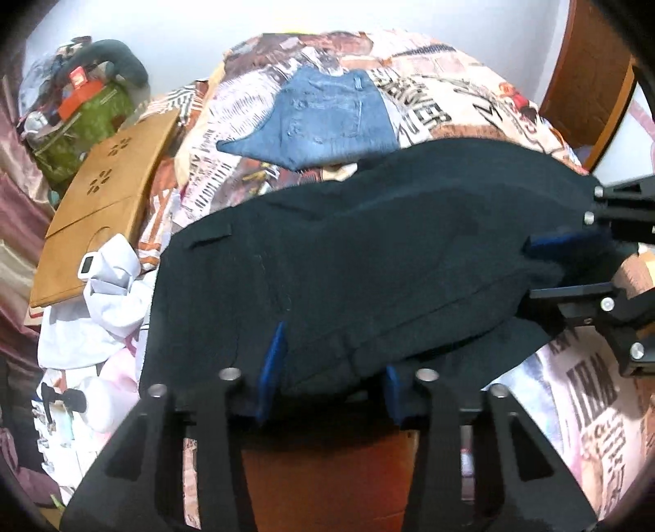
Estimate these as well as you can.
Between the spot at x=138, y=336 and the spot at x=207, y=266, the object deeper in the scene is the spot at x=138, y=336.
In this image, the depth of the spot at x=270, y=433 is roughly 4.5 in.
As the crow flies, the spot at x=295, y=388 to the spot at x=506, y=281 is 4.7 in.
From the lens, the spot at x=295, y=388 is about 4.6 in away.
The spot at x=235, y=305 sits 6.5 in from the camera.
Going straight from the spot at x=235, y=305 to the spot at x=210, y=86 covers 26.0 in.
